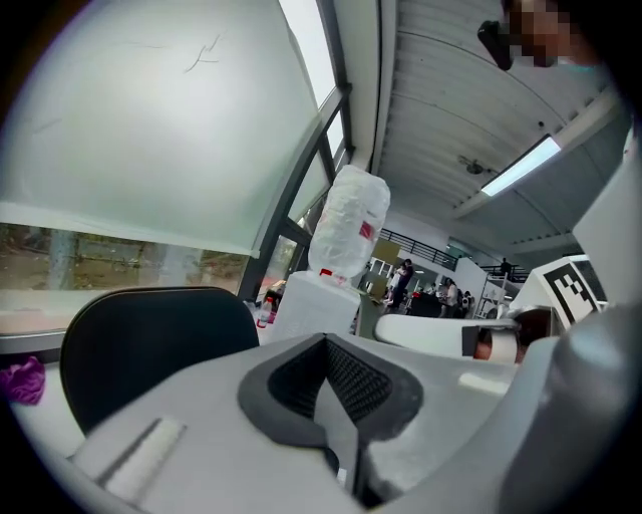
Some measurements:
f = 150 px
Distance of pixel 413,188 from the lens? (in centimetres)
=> around 251.9 centimetres
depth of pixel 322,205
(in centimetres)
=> around 178.9 centimetres
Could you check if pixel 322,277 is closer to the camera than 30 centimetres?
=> no
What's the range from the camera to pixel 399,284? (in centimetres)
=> around 421.9 centimetres
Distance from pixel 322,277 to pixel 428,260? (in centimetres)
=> around 567.5 centimetres
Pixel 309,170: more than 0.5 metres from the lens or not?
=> yes
